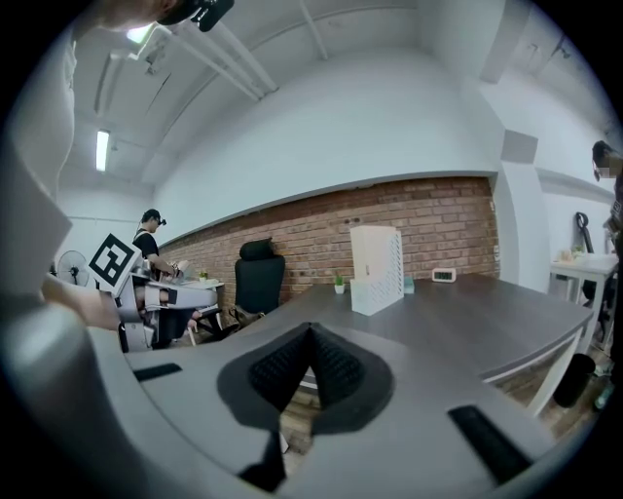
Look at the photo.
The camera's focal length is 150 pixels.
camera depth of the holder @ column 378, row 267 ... 20 in
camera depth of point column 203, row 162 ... 59 in
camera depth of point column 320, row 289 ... 37 in
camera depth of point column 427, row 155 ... 27 in
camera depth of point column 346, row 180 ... 34 in
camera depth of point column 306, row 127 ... 38 in
